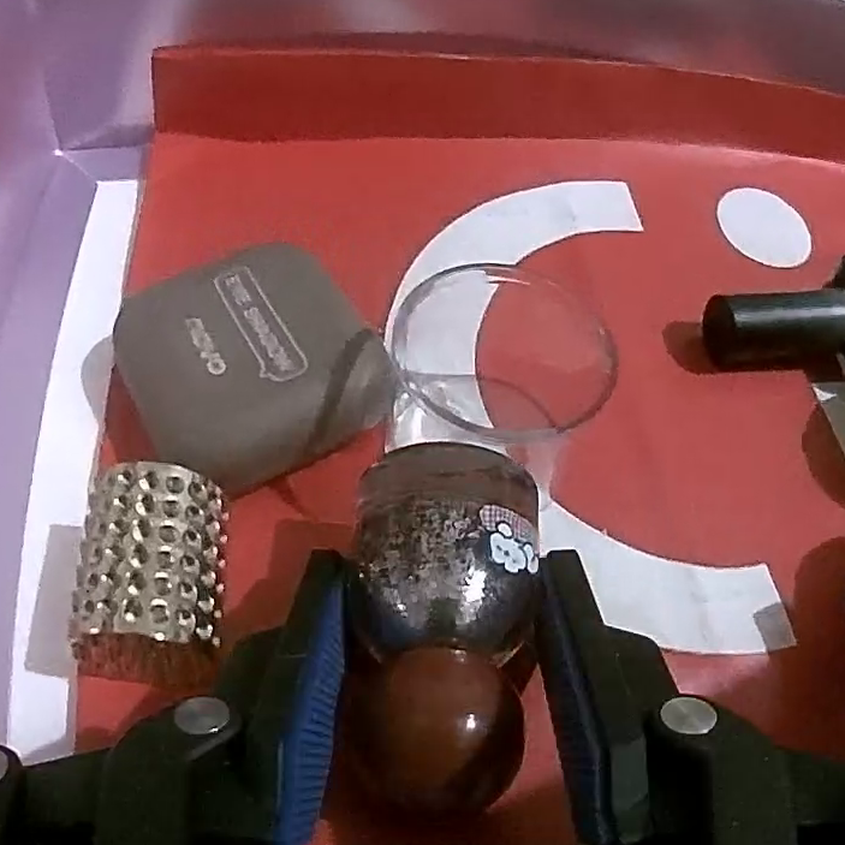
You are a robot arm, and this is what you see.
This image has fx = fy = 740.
To grasp the grey case at pixel 255,363, what opening width is needed?

4.7 cm

Find the small glittery bottle. Give the pixel, then the depth in centimetres.

447,569, 10.4 cm

Give a pixel on the studded metal cylinder, and its distance along the optical axis in centimetres.

153,575, 10.3 cm

Point to the brown ball cap, then give the depth in centimetres.

435,737, 9.3 cm

